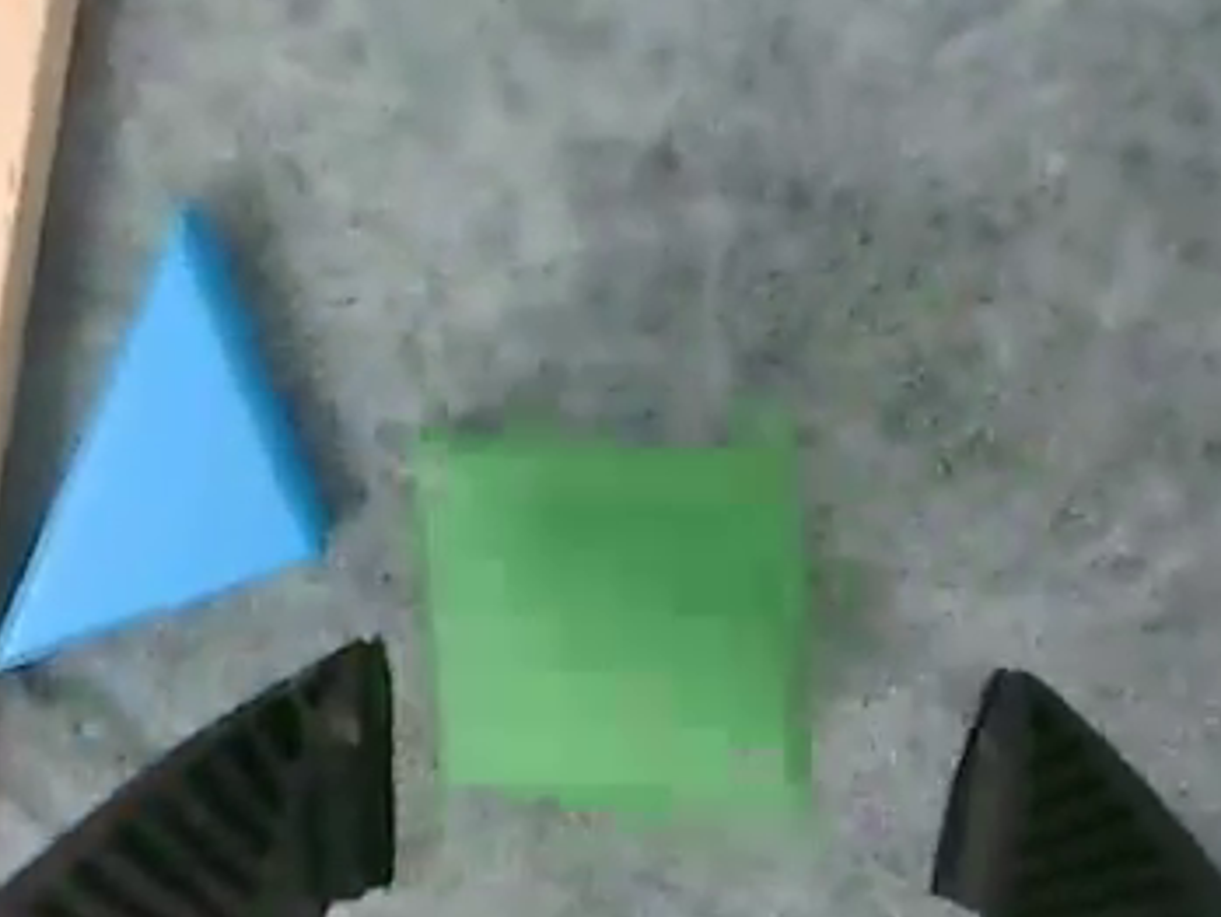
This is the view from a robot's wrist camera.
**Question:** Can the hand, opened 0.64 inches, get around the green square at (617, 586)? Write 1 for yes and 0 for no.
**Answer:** 0

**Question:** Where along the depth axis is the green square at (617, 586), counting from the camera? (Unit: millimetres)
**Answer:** 145

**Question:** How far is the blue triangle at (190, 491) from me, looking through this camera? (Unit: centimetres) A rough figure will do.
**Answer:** 14

